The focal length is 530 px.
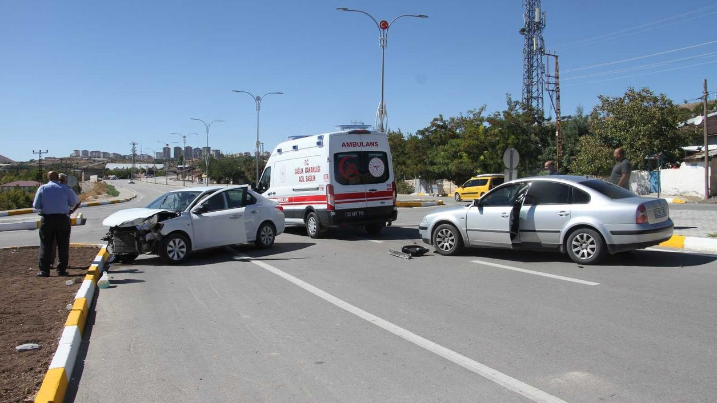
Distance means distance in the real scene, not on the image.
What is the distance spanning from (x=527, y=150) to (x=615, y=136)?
11522mm

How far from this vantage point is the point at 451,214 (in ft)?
34.8

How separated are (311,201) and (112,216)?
16.1ft

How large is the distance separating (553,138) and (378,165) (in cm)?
4174

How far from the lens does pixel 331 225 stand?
13396 millimetres

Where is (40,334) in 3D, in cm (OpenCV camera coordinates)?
(-346, 144, 577)

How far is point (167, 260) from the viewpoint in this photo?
10.5 meters

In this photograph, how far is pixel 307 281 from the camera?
855 centimetres

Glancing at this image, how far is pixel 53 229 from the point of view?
9.17 metres

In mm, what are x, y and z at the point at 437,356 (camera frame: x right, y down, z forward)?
(724, 1425, 4887)

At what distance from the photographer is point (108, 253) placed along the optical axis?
35.8 feet

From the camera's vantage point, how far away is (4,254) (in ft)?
38.6

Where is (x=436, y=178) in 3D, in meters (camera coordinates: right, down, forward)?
(7.53, -2.18, 51.24)

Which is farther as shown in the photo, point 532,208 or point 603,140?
point 603,140

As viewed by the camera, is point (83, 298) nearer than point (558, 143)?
Yes

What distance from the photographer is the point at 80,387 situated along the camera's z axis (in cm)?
447

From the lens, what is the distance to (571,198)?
9.17 meters

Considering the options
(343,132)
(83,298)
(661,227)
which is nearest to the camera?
(83,298)

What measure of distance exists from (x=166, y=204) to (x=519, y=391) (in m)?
9.43

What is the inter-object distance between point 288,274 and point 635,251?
6.59 meters

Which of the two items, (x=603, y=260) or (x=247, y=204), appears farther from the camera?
(x=247, y=204)

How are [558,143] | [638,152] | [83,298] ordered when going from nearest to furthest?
1. [83,298]
2. [638,152]
3. [558,143]

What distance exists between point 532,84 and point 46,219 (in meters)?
57.6
